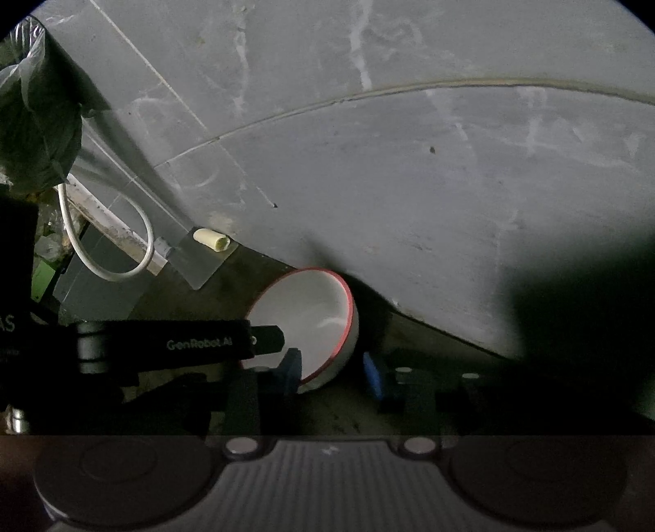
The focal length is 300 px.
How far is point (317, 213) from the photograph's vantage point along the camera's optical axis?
13.6 cm

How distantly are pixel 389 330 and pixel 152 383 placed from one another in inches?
10.76

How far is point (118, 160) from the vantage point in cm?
45.4

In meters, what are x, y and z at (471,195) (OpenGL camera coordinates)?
(0.033, 0.021, -0.065)

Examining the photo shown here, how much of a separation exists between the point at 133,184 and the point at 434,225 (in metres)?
0.654

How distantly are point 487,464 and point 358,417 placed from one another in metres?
0.116

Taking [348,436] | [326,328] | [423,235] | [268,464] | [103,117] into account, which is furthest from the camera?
[103,117]

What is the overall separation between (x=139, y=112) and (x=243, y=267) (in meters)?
0.189

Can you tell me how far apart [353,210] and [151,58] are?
0.377 ft

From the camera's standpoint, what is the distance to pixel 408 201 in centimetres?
8.5

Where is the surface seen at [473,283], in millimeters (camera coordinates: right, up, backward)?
(50, 1, -99)

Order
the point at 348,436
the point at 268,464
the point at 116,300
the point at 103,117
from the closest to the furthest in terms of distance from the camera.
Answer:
the point at 268,464 < the point at 348,436 < the point at 103,117 < the point at 116,300

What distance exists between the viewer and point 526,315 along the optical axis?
91 mm

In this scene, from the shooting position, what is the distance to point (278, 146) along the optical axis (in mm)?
102

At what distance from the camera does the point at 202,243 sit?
15.99 inches

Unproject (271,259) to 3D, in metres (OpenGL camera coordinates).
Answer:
(-0.059, 0.025, -0.290)

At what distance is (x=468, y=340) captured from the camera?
0.482 ft

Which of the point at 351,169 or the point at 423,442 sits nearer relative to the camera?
the point at 423,442

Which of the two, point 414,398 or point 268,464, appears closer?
point 268,464

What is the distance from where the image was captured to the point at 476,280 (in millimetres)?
96

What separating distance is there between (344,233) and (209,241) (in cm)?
28.1

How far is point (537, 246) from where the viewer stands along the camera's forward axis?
0.205ft
